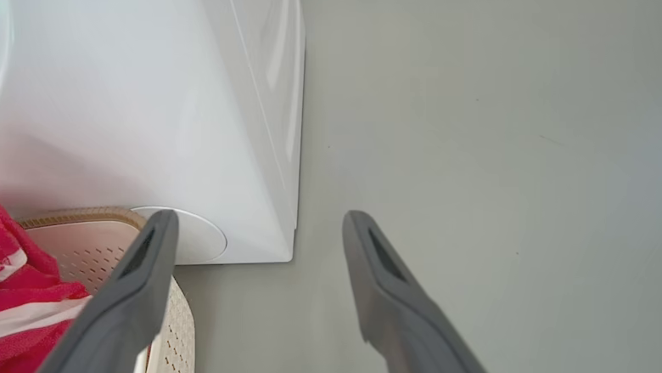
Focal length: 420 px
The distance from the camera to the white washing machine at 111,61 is 21.7 cm.
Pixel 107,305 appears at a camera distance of 6.7 cm.
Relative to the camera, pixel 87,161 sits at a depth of 28.6 cm.
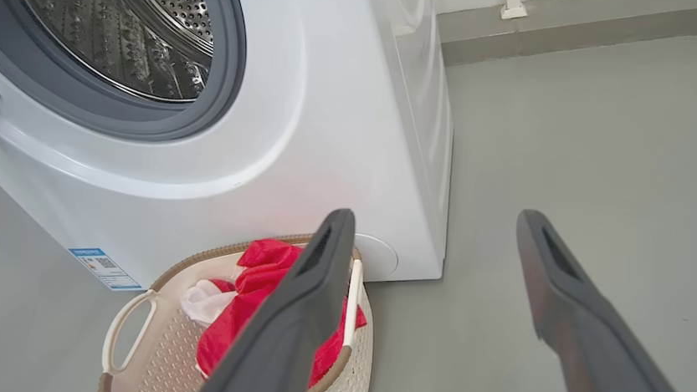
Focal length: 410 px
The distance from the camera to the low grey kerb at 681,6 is 81.9 cm.
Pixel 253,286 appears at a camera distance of 55.7 cm.
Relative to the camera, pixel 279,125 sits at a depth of 47.4 cm.
